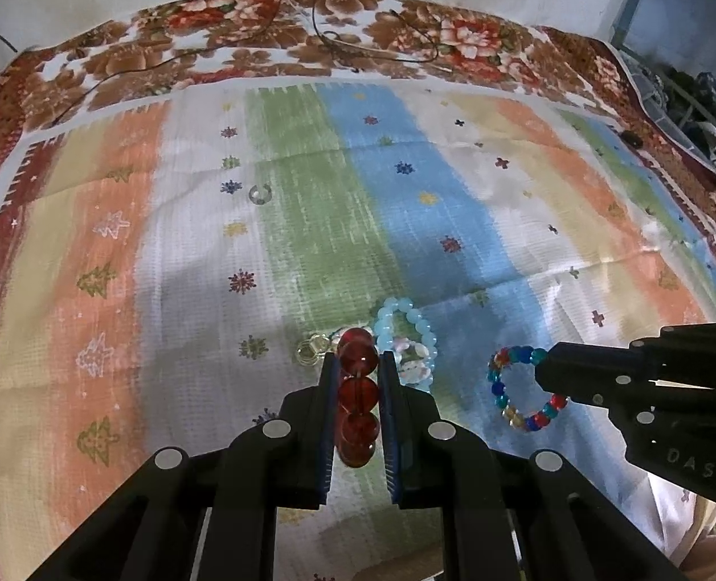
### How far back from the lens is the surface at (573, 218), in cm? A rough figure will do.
around 38 cm

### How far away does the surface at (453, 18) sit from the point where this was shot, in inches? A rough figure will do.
around 26 in

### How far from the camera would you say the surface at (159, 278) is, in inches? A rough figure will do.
around 10 in

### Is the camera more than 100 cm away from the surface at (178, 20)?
no

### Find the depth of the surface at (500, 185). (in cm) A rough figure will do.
around 39 cm

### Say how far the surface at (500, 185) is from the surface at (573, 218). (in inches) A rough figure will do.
around 4 in

